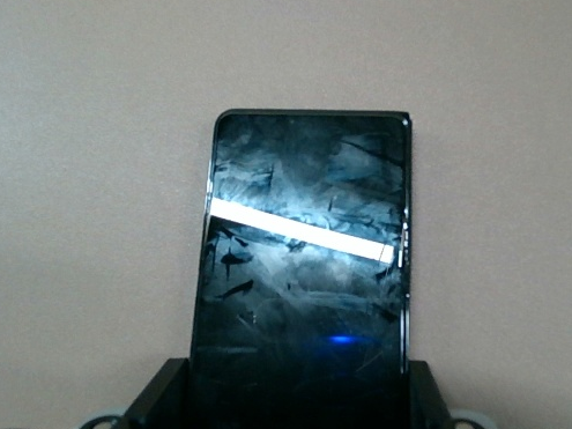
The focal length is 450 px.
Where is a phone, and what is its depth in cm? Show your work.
Location: (297, 405)
Edge pixels: (197, 300), (407, 302)
Span in pixels = √((407 - 197)² + (302 - 300)²) = 210 px
True span ≈ 7.0 cm
Distance = focal length · true span / span in pixels = 450 · 7.0 / 210 = 15.0 cm
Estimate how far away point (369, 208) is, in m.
0.151
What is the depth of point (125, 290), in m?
0.165
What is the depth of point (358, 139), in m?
0.156
